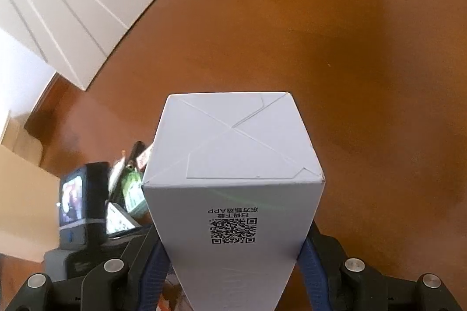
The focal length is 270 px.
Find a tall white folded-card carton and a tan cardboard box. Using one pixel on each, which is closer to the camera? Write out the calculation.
Tall white folded-card carton: at (232, 191), depth ≈ 7.9 cm
Tan cardboard box: at (5, 196), depth ≈ 41.7 cm
Compare the depths: 7.9 < 41.7
Closer to the camera: tall white folded-card carton
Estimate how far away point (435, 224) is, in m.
0.201
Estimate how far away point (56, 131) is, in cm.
81.2
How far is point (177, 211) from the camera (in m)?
0.084
